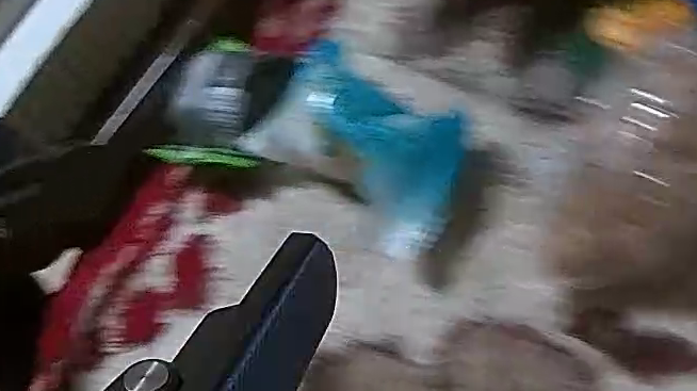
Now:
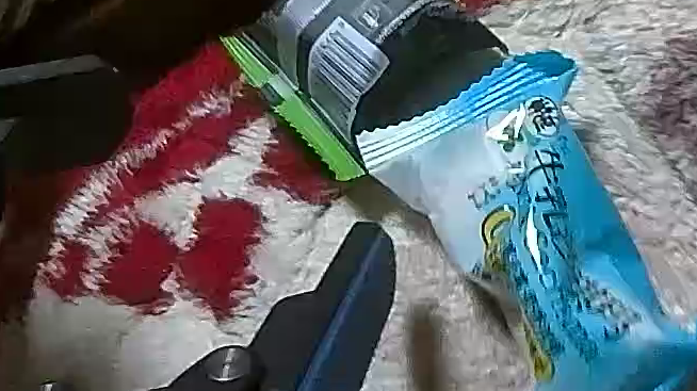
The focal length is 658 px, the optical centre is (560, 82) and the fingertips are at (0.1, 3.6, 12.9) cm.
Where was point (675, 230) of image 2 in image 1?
[437, 99]
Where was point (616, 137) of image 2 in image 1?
[385, 74]
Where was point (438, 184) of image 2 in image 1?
[289, 130]
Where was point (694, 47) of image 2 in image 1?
[414, 7]
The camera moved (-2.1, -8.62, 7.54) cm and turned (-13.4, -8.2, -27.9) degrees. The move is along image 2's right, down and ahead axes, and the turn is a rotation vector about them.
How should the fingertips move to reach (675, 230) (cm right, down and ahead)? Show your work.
Same point in image 1: (437, 99)
Lens distortion: small
Without the rotation = (437, 99) rotated by (13.4, 8.2, 27.9) degrees = (571, -88)
Disparity in y = -88 − 230 = -318 px
Pixels from centre = -88 − 82 = -170 px
Depth = (focal length × move down − pixels from centre × move ahead) / disparity = (658 × (-8.62) − (-170) × 7.54) / (-318) = (-5671.96 − (-1281.8)) / (-318) = -4390.16 / (-318) = 13.8 cm
Right of the camera = (x − centre x) × depth / focal length = (675 − 560) × 13.8 / 658 = 2.4 cm
Down from the camera = (y − centre y) × depth / focal length = (230 − 82) × 13.8 / 658 = 3.1 cm
Offset = (right, down, depth) − fingertips = (2.4, 3.1, 13.8) − (0.1, 3.6, 12.9) = (2.3, -0.5, 0.9) cm
Between the fingers? maybe
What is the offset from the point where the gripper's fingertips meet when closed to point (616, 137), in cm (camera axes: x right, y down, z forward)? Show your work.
Same point in image 1: (385, 74)
Lens distortion: small
Without the rotation = (385, 74) rotated by (13.4, 8.2, 27.9) degrees = (536, -136)
Disparity in y = -136 − 137 = -273 px
Pixels from centre = -136 − 82 = -218 px
Depth = (focal length × move down − pixels from centre × move ahead) / disparity = (658 × (-8.62) − (-218) × 7.54) / (-273) = (-5671.96 − (-1643.72)) / (-273) = -4028.24 / (-273) = 14.8 cm
Right of the camera = (x − centre x) × depth / focal length = (616 − 560) × 14.8 / 658 = 1.3 cm
Down from the camera = (y − centre y) × depth / focal length = (137 − 82) × 14.8 / 658 = 1.2 cm
Offset = (right, down, depth) − fingertips = (1.3, 1.2, 14.8) − (0.1, 3.6, 12.9) = (1.2, -2.4, 1.9) cm
Between the fingers? no
